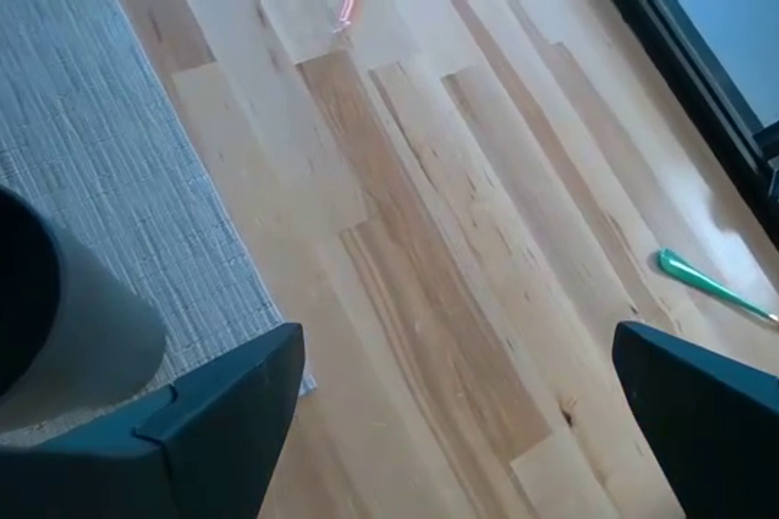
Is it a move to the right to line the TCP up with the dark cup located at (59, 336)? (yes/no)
no
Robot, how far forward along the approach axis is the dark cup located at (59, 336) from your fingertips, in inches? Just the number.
0.6
